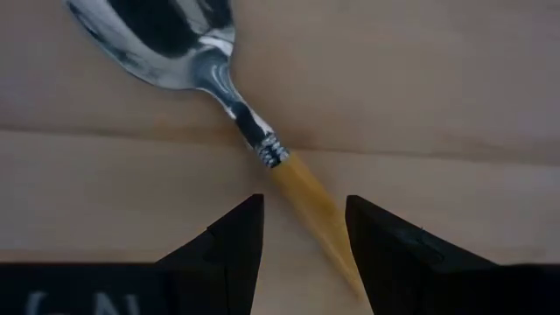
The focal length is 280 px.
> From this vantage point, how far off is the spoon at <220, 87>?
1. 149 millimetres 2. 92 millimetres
2.
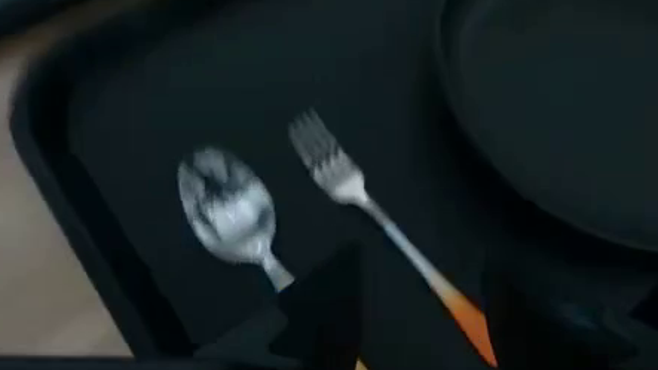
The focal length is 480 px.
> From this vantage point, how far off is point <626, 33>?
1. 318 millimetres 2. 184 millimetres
1.
